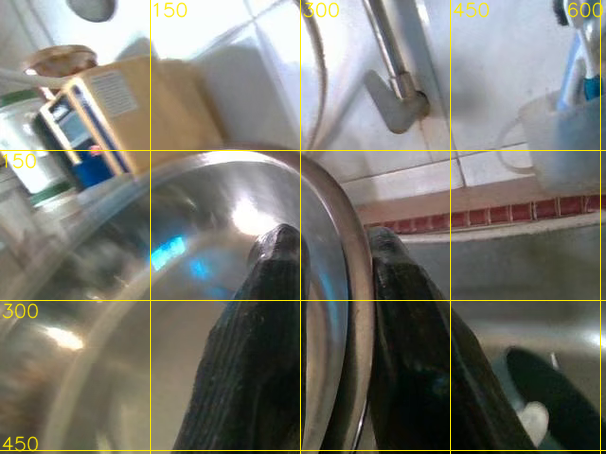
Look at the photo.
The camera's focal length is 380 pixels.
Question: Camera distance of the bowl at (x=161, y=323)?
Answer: 16.9 cm.

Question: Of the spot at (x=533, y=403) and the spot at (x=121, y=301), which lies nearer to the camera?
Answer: The spot at (x=121, y=301).

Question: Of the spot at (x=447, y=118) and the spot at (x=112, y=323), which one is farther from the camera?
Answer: The spot at (x=447, y=118).

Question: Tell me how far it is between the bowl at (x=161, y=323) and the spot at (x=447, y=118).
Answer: 37.1 cm.

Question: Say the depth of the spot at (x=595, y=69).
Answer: 28.0 cm.

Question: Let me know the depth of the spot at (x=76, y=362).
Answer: 16.4 cm.

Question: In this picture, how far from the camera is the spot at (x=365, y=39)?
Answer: 42.0 cm.

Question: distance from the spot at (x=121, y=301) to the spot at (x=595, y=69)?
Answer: 35.3 cm.

